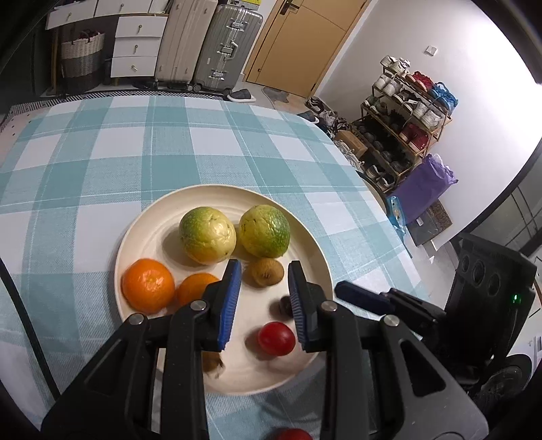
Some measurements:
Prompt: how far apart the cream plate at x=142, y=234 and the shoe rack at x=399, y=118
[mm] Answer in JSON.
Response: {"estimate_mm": 1787}

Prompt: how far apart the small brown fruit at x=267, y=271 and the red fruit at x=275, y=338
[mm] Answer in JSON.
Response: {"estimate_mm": 58}

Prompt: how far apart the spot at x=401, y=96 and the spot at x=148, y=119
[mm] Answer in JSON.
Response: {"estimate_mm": 1661}

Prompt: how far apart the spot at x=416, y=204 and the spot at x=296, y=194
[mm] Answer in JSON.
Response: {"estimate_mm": 1366}

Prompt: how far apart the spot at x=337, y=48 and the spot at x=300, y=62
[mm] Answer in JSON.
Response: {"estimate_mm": 500}

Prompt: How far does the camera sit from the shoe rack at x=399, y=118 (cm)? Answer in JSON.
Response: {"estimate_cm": 128.1}

